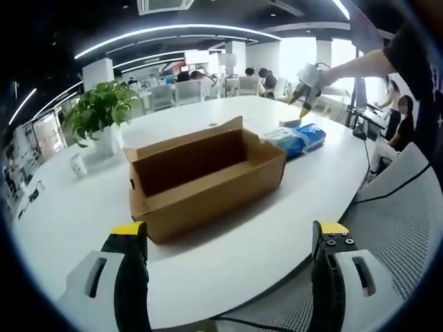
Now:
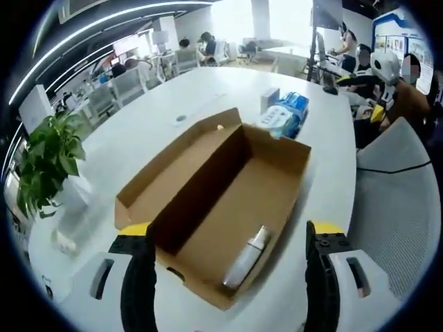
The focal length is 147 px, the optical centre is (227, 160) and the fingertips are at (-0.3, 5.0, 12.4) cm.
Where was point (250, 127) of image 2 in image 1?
[247, 131]
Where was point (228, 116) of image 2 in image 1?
[235, 122]
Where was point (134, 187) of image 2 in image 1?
[151, 148]
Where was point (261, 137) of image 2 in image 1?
[253, 141]
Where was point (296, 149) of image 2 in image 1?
[275, 152]
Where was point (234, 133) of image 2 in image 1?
[233, 131]
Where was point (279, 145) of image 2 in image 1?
[262, 148]
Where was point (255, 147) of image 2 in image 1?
[250, 152]
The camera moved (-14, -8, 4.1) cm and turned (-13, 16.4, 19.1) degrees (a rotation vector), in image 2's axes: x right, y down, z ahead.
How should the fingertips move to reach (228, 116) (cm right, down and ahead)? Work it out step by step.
Match in image 1: (235, 122)
Lens distortion: small
Without the rotation = (235, 122) rotated by (13, -16.4, -19.1) degrees = (171, 88)
Disparity in x = 171 − 228 = -57 px
Pixels from centre = 171 − 227 = -56 px
Depth = (focal length × move right − pixels from centre × move ahead) / disparity = (147 × (-14) − (-56) × 4.1) / (-57) = (-2058 − (-229.6)) / (-57) = -1828.4 / (-57) = 32.1 cm
Right of the camera ≈ 0.2 cm
Down from the camera ≈ -9.9 cm
From the fingertips = (right, down, depth) − fingertips = (0.2, -9.9, 32.1) − (-0.3, 5.0, 12.4) = (0.5, -14.9, 19.7) cm
Between the fingers? no
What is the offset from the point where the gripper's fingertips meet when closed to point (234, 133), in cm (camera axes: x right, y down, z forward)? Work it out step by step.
Match in image 1: (233, 131)
Lens distortion: small
Without the rotation = (233, 131) rotated by (13, -16.4, -19.1) degrees = (172, 100)
Disparity in x = 172 − 234 = -62 px
Pixels from centre = 172 − 227 = -55 px
Depth = (focal length × move right − pixels from centre × move ahead) / disparity = (147 × (-14) − (-55) × 4.1) / (-62) = (-2058 − (-225.5)) / (-62) = -1832.5 / (-62) = 29.6 cm
Right of the camera ≈ 1.5 cm
Down from the camera ≈ -5.6 cm
From the fingertips = (right, down, depth) − fingertips = (1.5, -5.6, 29.6) − (-0.3, 5.0, 12.4) = (1.8, -10.6, 17.2) cm
Between the fingers? no
